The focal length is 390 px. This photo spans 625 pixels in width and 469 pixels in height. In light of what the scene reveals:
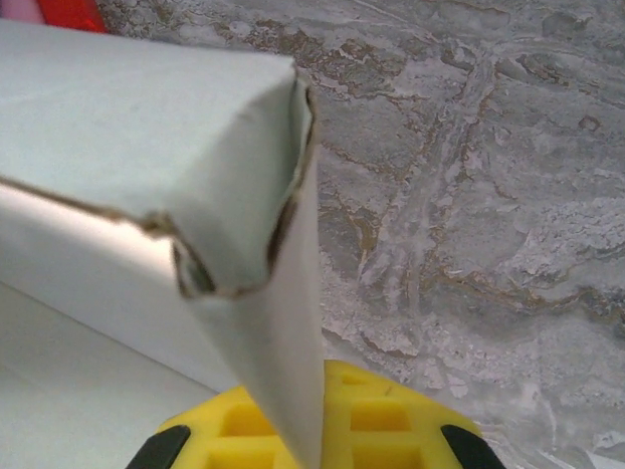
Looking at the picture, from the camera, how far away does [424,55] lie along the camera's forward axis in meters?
0.292

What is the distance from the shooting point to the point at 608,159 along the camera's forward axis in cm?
27.5

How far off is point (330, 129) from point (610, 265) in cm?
21.6

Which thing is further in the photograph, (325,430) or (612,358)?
(612,358)

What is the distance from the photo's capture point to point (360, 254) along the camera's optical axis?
27.5 centimetres

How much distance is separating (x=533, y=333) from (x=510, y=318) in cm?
1.7

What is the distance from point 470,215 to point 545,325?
0.089m

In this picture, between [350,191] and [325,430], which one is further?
[350,191]

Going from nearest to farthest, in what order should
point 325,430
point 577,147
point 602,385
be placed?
point 325,430, point 602,385, point 577,147

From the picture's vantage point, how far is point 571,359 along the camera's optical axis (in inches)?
10.20

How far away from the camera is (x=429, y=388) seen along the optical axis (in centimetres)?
26.1

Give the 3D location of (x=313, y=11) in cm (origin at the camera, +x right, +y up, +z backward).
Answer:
(0.0, 17.3, -30.1)

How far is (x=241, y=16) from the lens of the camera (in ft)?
0.996

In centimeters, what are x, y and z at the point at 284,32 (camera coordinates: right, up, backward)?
(-2.1, 15.5, -30.0)

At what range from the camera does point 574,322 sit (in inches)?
10.32

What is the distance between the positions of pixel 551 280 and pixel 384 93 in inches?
6.94

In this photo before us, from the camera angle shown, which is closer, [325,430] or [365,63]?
[325,430]

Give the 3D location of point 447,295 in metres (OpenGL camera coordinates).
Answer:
(0.093, -0.042, -0.269)

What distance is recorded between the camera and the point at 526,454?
25.3 centimetres

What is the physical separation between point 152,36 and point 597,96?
0.338 meters

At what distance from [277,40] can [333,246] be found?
164 millimetres

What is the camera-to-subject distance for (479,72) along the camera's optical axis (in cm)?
28.9

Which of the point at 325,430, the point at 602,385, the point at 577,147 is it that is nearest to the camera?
the point at 325,430
